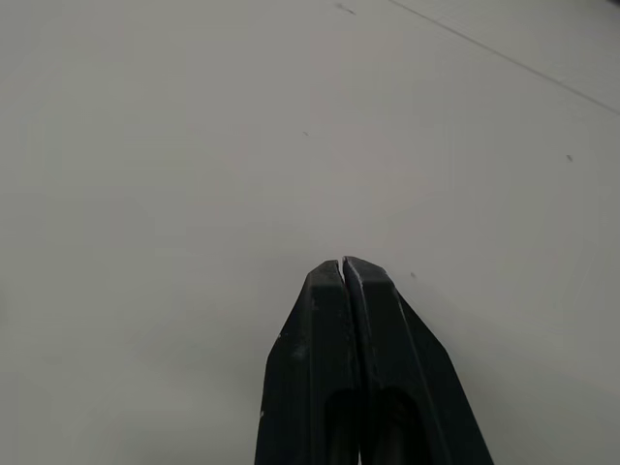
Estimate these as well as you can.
The spot at [345, 353] is at a depth of 6.3 cm.
The depth of the spot at [531, 77] is 21.7 cm.
From the viewpoint of this photo, the spot at [332, 265] is 8.6 cm away.
As the crow flies, the spot at [531, 77] to the spot at [362, 316] is 21.7 cm.
Relative to the camera, the spot at [423, 346] sits at a depth of 6.4 cm.
The depth of the spot at [362, 316] is 6.9 cm.
The straight-line distance between the spot at [398, 305] and the spot at [423, 346] is 0.9 cm.
The distance between the camera and the spot at [398, 305] comes out to 7.0 cm.
